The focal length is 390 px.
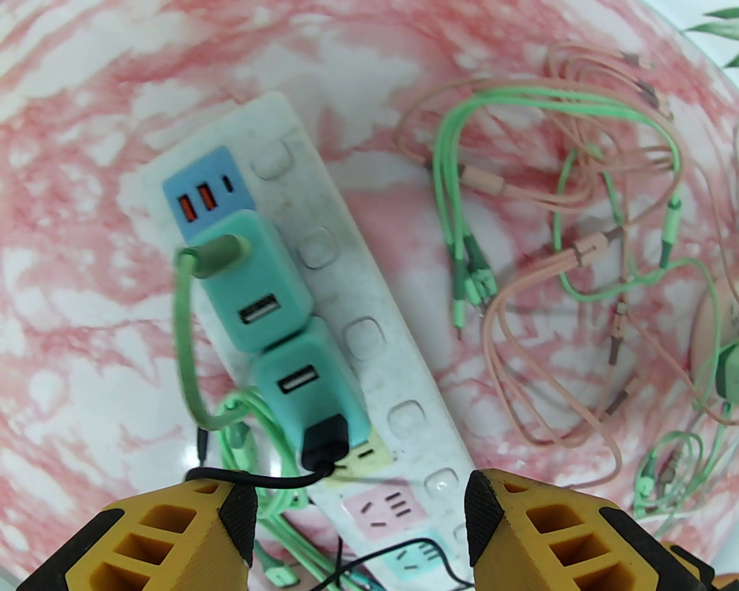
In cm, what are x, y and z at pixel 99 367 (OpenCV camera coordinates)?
(-14.9, 4.1, 18.3)

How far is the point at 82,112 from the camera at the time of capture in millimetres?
166

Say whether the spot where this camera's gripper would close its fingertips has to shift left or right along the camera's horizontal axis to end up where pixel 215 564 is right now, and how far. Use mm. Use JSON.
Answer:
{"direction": "left", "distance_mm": 24}

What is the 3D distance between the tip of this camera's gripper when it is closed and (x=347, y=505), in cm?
9.5

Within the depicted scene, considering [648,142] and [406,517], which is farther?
[648,142]

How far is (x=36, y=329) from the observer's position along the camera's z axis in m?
0.177

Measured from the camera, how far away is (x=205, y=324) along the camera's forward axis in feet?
0.523

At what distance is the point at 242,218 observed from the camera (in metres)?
0.110

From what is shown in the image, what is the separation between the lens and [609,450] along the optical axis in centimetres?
21.4

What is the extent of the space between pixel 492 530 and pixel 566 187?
18.6 cm

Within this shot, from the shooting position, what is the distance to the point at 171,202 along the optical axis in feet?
0.492

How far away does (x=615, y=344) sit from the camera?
19.7cm

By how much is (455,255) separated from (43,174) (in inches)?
9.80

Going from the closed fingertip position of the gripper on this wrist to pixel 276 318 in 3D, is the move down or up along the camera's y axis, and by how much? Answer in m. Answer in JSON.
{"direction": "up", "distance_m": 0.039}

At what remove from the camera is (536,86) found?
145 mm

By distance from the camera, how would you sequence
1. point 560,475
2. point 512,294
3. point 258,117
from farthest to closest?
point 560,475
point 512,294
point 258,117

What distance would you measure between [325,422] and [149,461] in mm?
151

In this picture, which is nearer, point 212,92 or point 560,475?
point 212,92

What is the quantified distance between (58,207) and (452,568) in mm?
315

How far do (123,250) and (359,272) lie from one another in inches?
5.05

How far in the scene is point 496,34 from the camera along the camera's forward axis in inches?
7.05

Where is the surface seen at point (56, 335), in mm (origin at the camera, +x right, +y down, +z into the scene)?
(-183, 23, 179)

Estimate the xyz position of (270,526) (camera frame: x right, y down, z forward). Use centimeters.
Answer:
(-5.1, 13.4, 19.4)

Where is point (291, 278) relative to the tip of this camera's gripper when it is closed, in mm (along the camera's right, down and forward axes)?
(-14, -51, 22)

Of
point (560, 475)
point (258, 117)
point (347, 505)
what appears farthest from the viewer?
point (560, 475)

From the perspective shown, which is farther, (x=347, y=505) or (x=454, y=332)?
(x=454, y=332)

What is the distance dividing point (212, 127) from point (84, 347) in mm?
144
